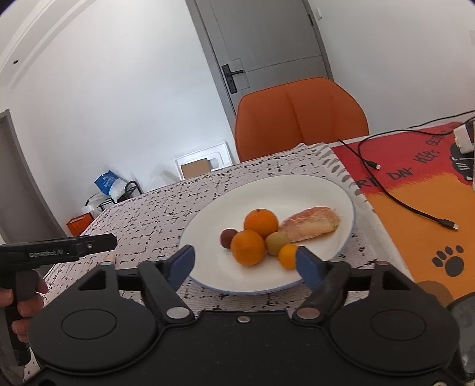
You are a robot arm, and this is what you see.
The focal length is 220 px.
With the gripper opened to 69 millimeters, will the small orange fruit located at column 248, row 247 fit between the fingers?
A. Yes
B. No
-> A.
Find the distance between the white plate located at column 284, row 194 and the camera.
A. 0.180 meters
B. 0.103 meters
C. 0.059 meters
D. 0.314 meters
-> D.
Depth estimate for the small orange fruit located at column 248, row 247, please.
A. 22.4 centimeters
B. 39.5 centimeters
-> A.
